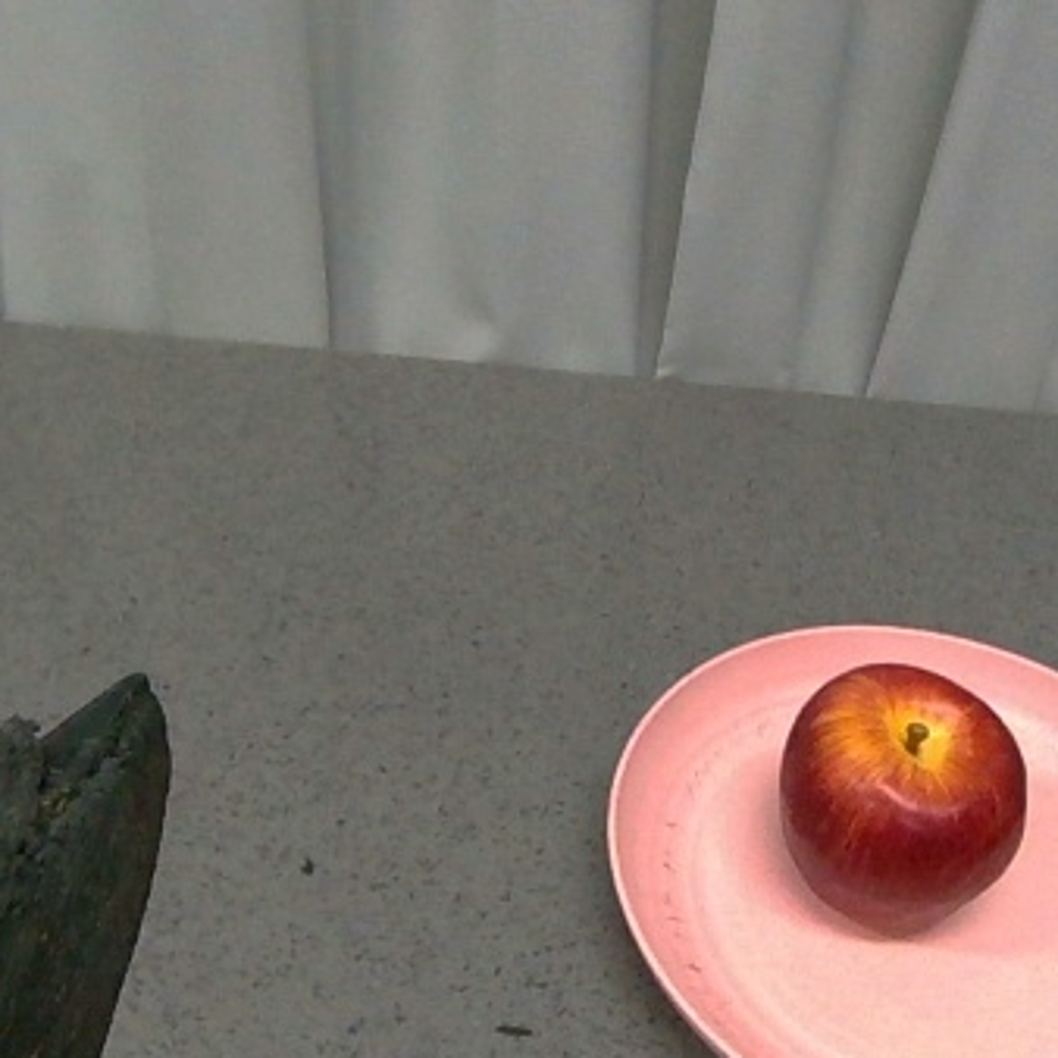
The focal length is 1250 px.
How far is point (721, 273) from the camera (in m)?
0.703
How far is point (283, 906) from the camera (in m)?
0.421
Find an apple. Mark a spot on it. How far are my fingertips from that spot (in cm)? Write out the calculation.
Where the fingertips would meet: pixel (688, 721), depth ~ 10.2 cm
Apple: pixel (899, 765), depth ~ 39.2 cm
Ahead = object depth - fingertip depth = 39.2 - 10.2 = 29.0 cm
Right of the fingertips ~ 9.6 cm
Down from the fingertips ~ 6.7 cm
Total distance = sqrt(ahead**2 + right**2 + down**2) = sqrt(29.0**2 + 9.6**2 + 6.7**2) = 31.3 cm
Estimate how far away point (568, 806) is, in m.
0.464
